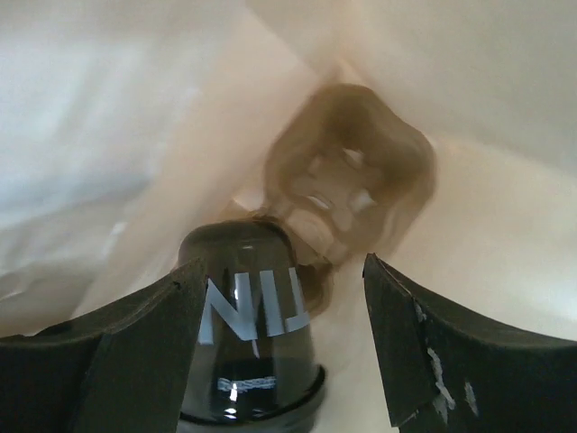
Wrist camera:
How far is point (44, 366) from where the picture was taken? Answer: 5.1 cm from the camera.
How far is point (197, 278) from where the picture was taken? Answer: 13.3 cm from the camera.
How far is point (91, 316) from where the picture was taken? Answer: 8.7 cm from the camera.
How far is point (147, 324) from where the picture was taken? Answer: 8.7 cm from the camera.
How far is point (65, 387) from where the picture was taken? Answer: 5.7 cm from the camera.
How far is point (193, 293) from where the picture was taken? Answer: 12.8 cm from the camera.
